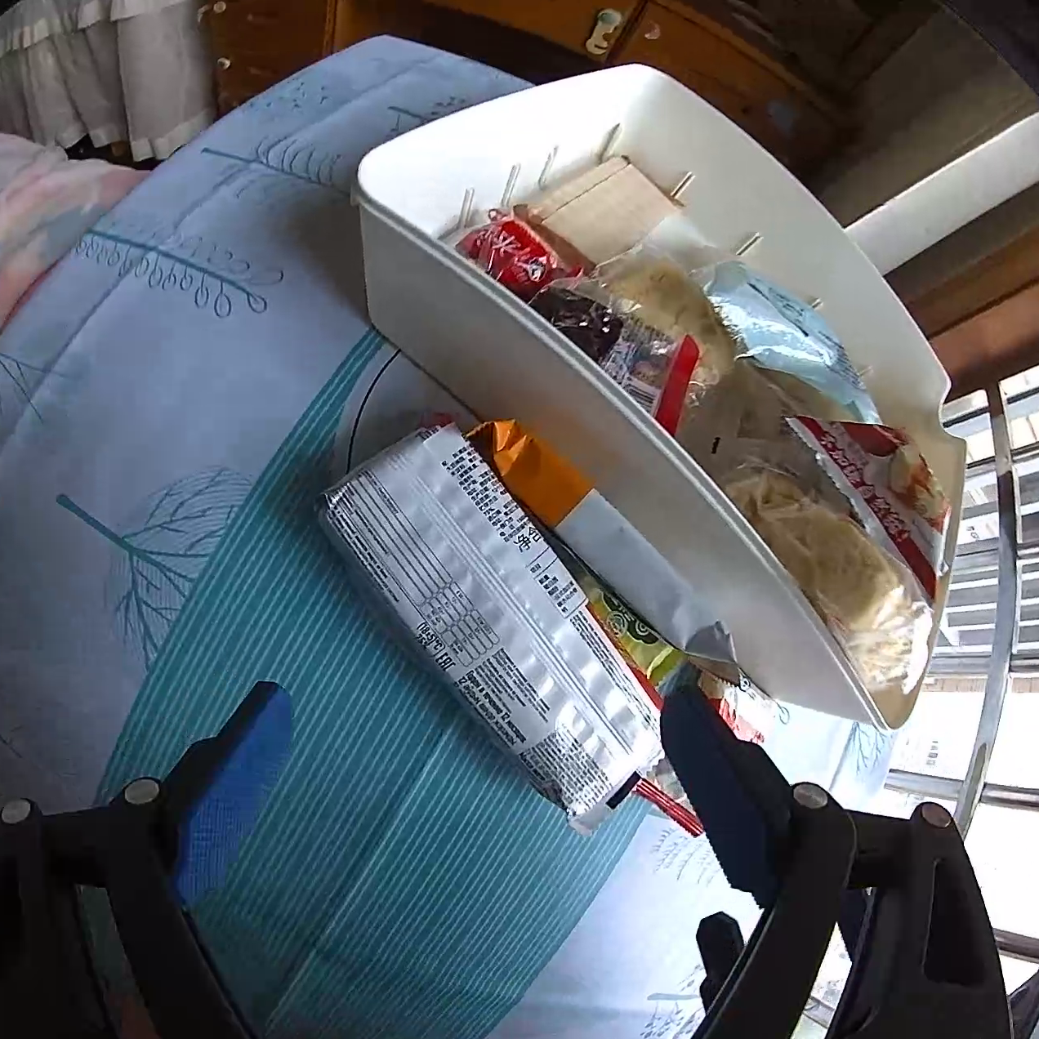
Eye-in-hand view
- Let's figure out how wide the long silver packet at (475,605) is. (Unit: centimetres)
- 5.4 cm
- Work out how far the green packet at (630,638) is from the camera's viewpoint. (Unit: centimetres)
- 18.1 cm
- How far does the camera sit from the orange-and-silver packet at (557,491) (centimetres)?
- 16.4 cm
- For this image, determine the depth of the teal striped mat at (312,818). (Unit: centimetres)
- 17.7 cm
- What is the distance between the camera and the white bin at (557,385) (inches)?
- 5.7 in
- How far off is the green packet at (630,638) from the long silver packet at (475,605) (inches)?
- 2.5 in
